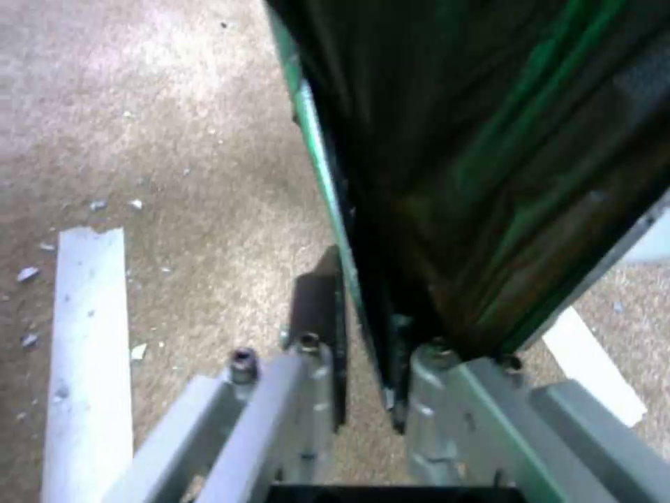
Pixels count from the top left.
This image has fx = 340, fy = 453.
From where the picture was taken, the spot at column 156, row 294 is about 0.294 meters away.
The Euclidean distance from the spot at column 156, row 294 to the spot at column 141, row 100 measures 0.221 meters.
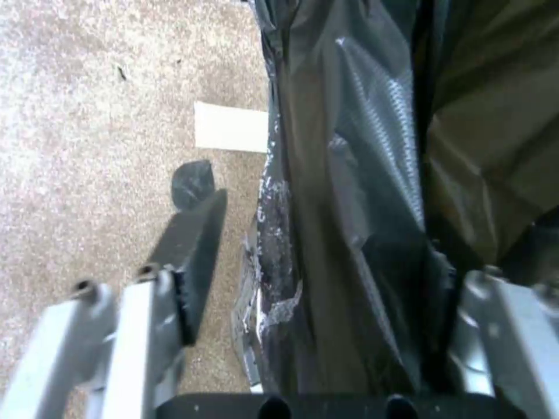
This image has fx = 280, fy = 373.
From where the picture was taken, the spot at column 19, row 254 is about 0.272 meters away.
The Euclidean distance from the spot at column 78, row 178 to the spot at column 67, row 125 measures 0.050 meters.
